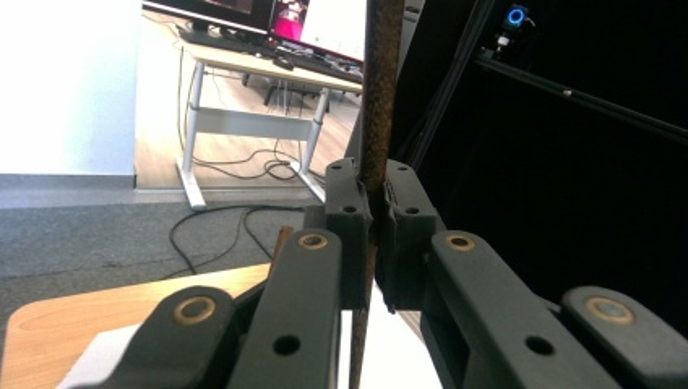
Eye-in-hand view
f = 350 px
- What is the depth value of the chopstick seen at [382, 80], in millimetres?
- 82 millimetres
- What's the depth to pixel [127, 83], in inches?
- 56.4 inches
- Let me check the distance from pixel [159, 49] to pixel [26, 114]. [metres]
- 2.308 metres
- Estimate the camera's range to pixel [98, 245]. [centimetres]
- 132.1 centimetres
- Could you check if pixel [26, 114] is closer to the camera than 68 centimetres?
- No
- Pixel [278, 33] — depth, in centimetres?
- 186.5 centimetres
